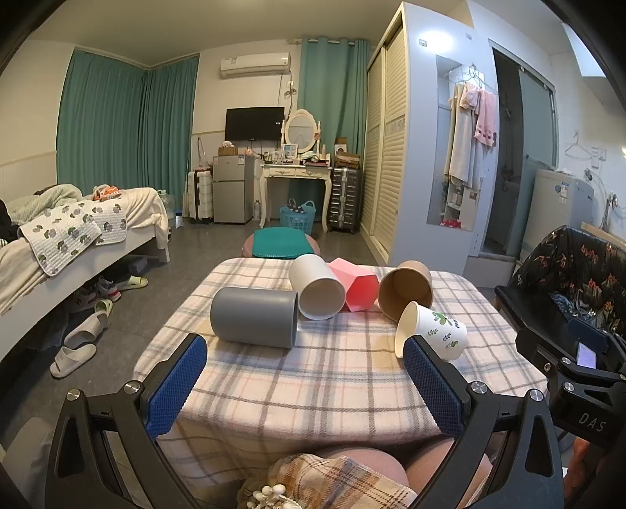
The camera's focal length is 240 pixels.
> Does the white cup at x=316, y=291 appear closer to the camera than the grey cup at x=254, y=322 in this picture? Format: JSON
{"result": false}
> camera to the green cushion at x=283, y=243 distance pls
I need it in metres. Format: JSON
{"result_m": 0.786}
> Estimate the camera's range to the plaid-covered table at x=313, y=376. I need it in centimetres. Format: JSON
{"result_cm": 25.1}
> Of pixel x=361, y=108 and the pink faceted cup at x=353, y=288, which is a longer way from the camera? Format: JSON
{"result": "pixel x=361, y=108"}
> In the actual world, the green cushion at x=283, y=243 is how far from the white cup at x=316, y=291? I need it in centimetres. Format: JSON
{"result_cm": 47.1}
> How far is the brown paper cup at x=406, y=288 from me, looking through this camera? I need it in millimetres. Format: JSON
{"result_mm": 404}
